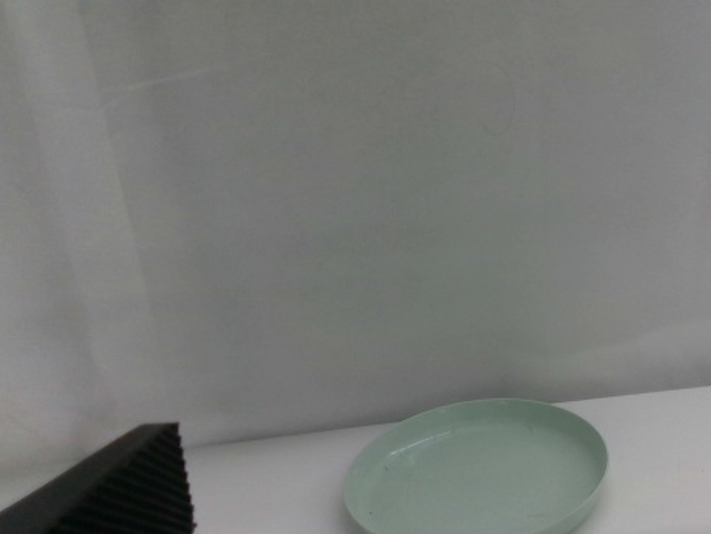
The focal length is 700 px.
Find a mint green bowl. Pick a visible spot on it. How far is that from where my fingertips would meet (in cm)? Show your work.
Where the fingertips would meet: pixel (480, 475), depth ≈ 11.9 cm
Mint green bowl: pixel (479, 475), depth ≈ 51.4 cm
Forward = object depth − fingertip depth = 51.4 − 11.9 = 39.5 cm
Right of the fingertips ≈ 2.4 cm
Down from the fingertips ≈ 10.7 cm
Total distance = √(forward² + right² + down²) = √(39.5² + 2.4² + 10.7²) = 41.0 cm
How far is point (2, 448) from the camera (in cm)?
63.4
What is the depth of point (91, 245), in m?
0.576
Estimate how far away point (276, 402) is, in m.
0.624
